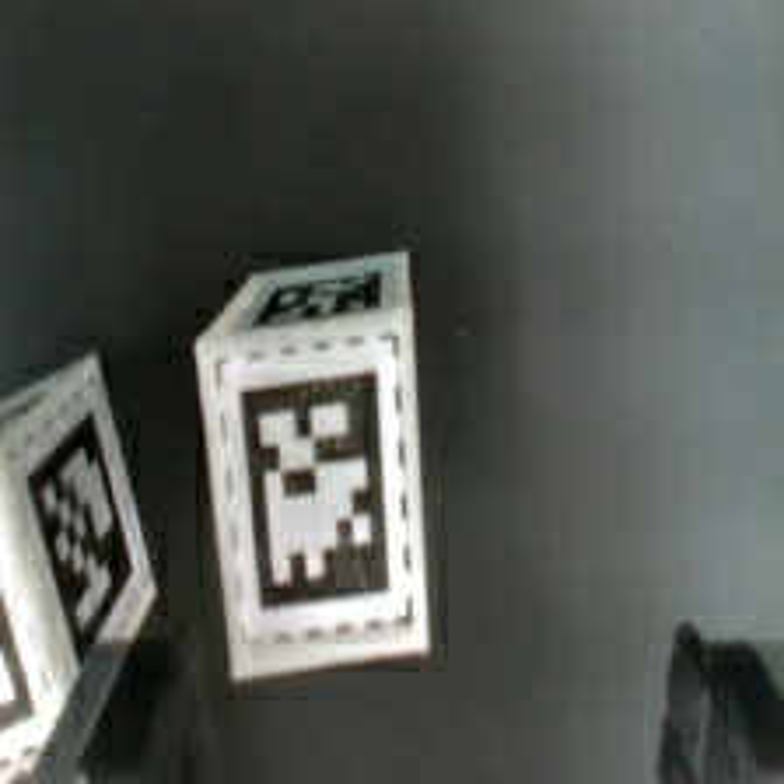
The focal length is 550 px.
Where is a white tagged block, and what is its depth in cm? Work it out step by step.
Location: (309, 376)
Opposite edges: (210, 478), (419, 455)
Apparent size = √((419 - 210)² + (478 - 455)²) = 210 px
Actual size ≈ 3.1 cm
Distance from the camera = focal length · actual size / apparent size = 550 · 3.1 / 210 = 8.1 cm
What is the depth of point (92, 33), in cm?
10.1
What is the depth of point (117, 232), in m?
0.107
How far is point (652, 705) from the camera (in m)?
0.123
